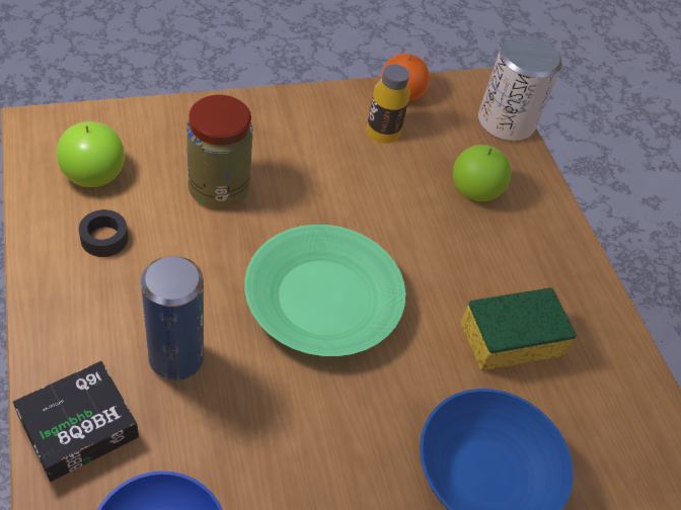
Q: For this image, determine the depth of the can near column 519, row 88.
A: 1005 millimetres
Q: For my depth test, please say which of the jar near column 219, row 151 and the box near column 76, row 420 is the farther object.
A: The jar
Q: Say the depth of the spot at column 75, row 436.
A: 733 millimetres
Q: Determine the distance from the box near column 76, row 420 to the can near column 519, row 88.
A: 616 millimetres
Q: Tell me if the spot at column 238, row 145 is nearer to the camera than 700 millimetres.
A: No
Q: How much distance separates the camera from the spot at column 297, row 248?
A: 912 millimetres
